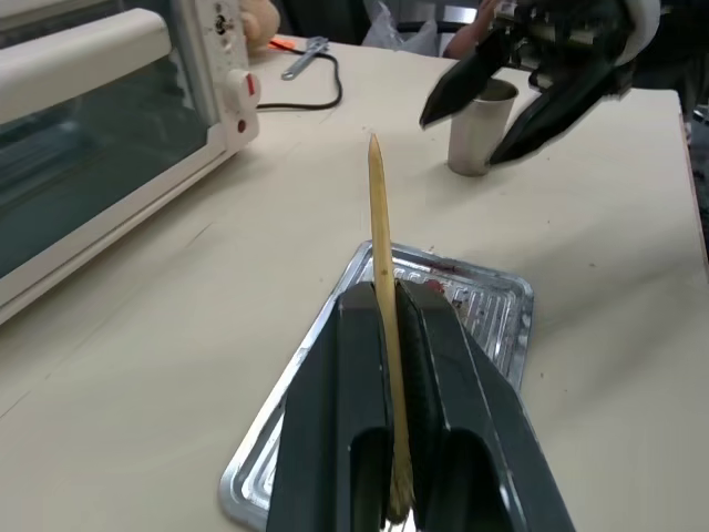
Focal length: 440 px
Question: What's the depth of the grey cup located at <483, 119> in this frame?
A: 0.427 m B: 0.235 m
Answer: A

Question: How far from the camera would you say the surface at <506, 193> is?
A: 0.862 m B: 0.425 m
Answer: B

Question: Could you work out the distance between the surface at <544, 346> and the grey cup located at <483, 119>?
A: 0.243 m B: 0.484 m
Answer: A

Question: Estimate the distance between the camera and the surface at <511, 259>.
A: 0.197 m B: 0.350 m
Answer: B

